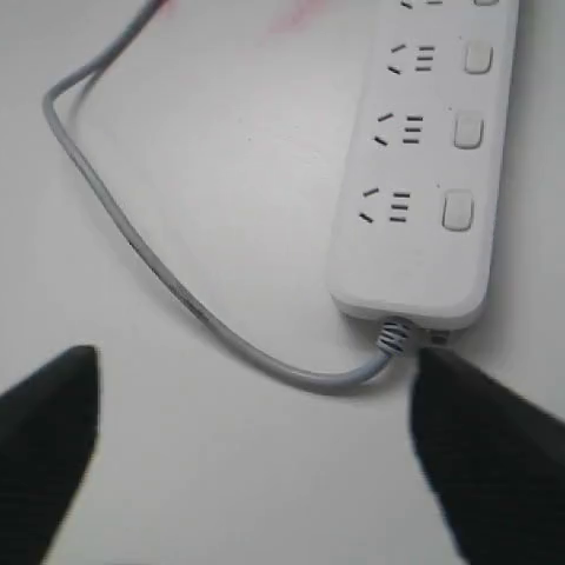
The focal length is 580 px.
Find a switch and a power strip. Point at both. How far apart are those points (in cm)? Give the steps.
Switch: at (459, 200), depth ≈ 25.8 cm
Power strip: at (414, 220), depth ≈ 26.2 cm
Difference in the image plane ≈ 2.0 cm
Depth difference = 26.2 − 25.8 = 0.4 cm
Distance = √(difference in the image plane² + depth difference²) = √(2.0² + 0.4²) = 2.0 cm
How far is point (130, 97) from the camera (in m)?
0.399
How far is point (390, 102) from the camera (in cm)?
28.4
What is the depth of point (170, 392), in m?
0.313
